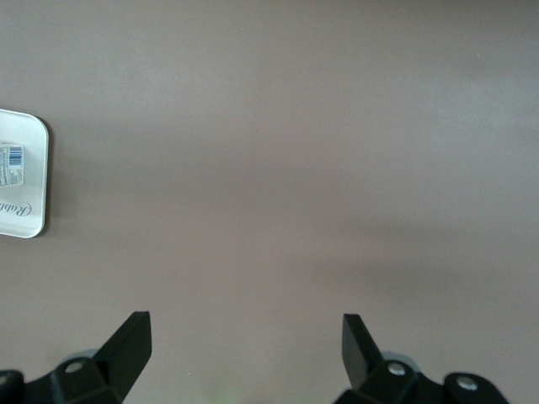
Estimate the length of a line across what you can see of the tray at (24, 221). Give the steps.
True span ≈ 21.9 cm
Edges: (24, 114), (24, 237)
Span in the image = 237 - 114 = 123 px
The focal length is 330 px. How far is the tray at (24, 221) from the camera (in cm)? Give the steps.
Distance from the camera = focal length × true span / span in the image = 330 × 21.9 / 123 = 58.8 cm
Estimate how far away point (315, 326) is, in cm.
62.2
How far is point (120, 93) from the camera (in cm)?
54.1
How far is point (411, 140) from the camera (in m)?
0.552
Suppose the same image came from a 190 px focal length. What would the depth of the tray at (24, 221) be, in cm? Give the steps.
Distance from the camera = focal length × true span / span in the image = 190 × 21.9 / 123 = 33.8 cm
